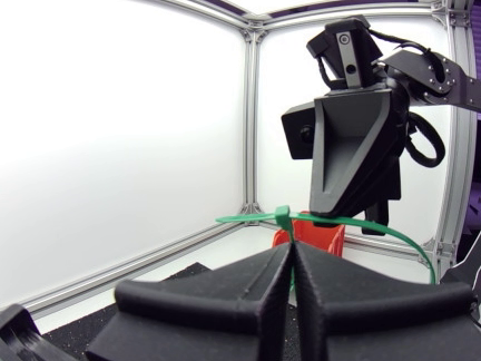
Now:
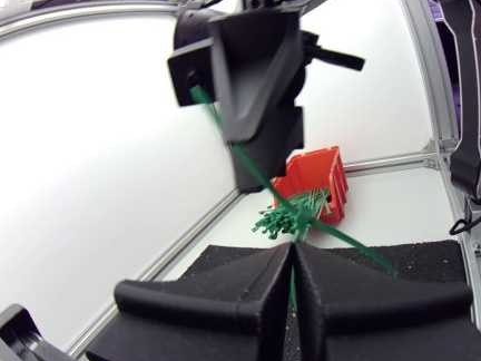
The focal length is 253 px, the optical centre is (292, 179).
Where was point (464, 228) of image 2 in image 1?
hidden
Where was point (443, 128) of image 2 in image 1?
[447, 232]
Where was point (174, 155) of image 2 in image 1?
[192, 167]
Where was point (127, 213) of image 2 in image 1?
[131, 204]
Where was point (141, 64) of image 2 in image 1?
[194, 69]
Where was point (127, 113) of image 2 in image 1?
[164, 111]
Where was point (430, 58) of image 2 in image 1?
[458, 164]
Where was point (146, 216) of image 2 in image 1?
[147, 213]
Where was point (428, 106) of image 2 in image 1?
[440, 207]
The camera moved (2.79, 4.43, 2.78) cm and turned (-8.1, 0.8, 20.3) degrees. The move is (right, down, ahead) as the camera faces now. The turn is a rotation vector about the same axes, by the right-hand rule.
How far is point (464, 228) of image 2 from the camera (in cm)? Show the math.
Same point in image 1: hidden, so can't triangulate
Depth ≈ 31.0 cm
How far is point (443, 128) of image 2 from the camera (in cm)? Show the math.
Same point in image 1: (447, 232)
Lens distortion: too large to triangulate
Depth ≈ 61.0 cm
